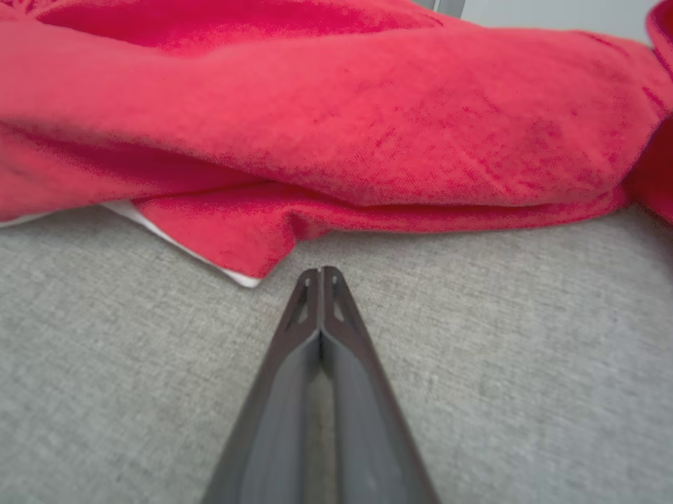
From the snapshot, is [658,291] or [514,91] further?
[658,291]

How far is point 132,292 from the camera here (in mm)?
97

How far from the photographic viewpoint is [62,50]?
88 millimetres

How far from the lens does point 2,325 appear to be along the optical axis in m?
0.088

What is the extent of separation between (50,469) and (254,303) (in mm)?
60

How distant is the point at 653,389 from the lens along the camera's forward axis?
0.093m

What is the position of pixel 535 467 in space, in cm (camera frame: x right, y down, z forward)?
(4.5, 4.8, 8.0)

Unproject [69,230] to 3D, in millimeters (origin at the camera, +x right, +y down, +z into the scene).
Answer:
(-90, -7, 108)

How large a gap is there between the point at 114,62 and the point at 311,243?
0.073m

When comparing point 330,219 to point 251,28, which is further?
point 251,28

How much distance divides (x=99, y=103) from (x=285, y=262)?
6.4 centimetres

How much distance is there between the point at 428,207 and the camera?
107mm

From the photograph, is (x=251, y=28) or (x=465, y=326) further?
(x=251, y=28)

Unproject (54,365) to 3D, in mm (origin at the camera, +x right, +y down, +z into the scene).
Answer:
(-74, 30, 83)

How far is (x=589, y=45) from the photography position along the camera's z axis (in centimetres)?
9.3

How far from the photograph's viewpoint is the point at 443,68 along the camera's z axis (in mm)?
87

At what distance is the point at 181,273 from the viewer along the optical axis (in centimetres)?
10.2

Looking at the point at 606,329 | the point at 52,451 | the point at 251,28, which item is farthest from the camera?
the point at 251,28

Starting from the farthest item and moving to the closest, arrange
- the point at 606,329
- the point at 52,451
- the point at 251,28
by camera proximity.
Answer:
the point at 251,28 → the point at 606,329 → the point at 52,451

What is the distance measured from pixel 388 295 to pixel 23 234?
0.122 metres

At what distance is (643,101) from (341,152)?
0.080 meters

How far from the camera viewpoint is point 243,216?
0.302ft
